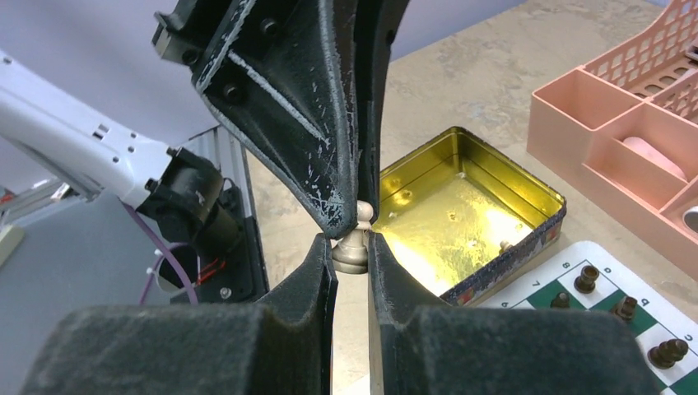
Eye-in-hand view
Would the hand remain short of the board seen at x=660, y=324 following a 6 centimetres forward move along its axis? (yes/no) -> No
Tell me the sideways distance I'd have to cover to line up with the board seen at x=660, y=324. Tell me briefly. -> 26.2 centimetres to the right, roughly.
